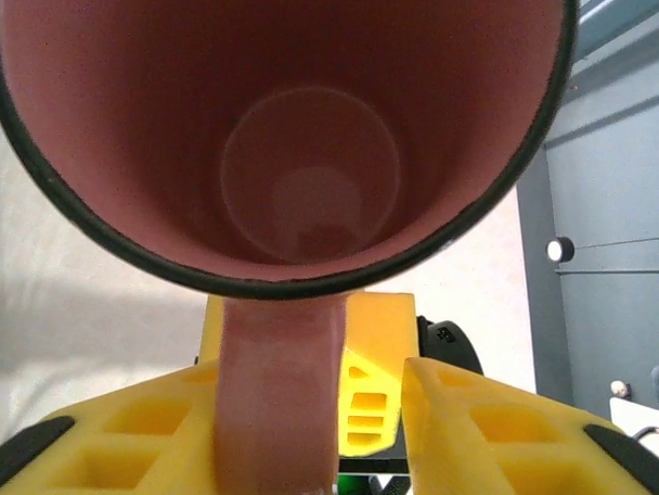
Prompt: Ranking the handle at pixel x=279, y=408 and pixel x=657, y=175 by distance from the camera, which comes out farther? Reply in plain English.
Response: Of the handle at pixel x=279, y=408 and pixel x=657, y=175, the one farther from the camera is pixel x=657, y=175.

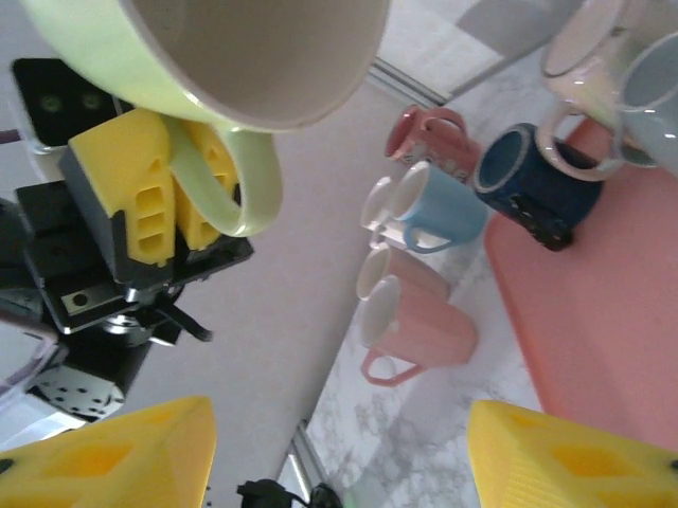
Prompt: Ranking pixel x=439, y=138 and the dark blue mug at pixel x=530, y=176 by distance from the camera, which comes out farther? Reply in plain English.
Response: Of pixel x=439, y=138 and the dark blue mug at pixel x=530, y=176, the one farther from the camera is pixel x=439, y=138.

